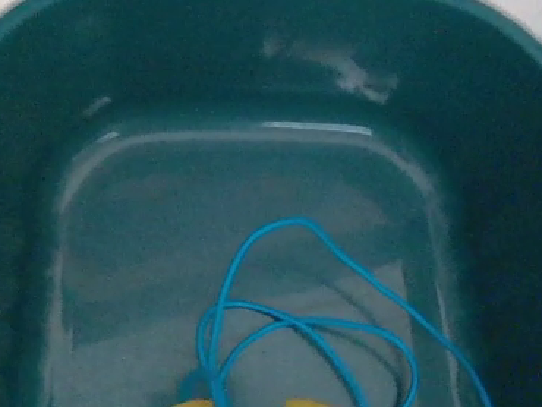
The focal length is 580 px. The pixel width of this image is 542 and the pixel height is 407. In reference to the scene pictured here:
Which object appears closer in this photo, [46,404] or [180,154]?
[46,404]

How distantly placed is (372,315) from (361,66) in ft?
0.26

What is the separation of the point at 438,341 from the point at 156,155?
0.11 meters

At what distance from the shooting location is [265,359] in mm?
182

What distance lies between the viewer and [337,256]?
0.20m

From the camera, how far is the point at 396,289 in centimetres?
19.4

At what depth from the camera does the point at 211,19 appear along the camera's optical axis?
161 millimetres

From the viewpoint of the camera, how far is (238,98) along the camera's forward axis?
0.19m

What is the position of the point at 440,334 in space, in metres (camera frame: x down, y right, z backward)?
(0.043, 0.055, -0.189)

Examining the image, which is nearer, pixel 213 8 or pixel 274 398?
pixel 213 8

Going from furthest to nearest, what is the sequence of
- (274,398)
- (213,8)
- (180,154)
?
(180,154) > (274,398) > (213,8)

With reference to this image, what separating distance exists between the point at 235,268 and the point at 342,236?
38 mm

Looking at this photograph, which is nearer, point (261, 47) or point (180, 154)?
point (261, 47)

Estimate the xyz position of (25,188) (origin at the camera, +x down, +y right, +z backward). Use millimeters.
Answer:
(-5, -72, -166)

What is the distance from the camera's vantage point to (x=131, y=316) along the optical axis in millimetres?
179

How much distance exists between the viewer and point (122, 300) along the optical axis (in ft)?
0.59

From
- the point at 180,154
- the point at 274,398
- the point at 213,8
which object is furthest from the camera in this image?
the point at 180,154

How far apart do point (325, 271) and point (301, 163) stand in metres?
0.04

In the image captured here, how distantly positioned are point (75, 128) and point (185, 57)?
0.137 feet

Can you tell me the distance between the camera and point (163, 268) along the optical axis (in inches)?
7.31

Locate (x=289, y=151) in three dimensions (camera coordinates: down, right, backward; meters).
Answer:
(-0.018, 0.006, -0.204)

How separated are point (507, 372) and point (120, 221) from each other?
12.9 cm

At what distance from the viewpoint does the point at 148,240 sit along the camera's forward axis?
18.8cm
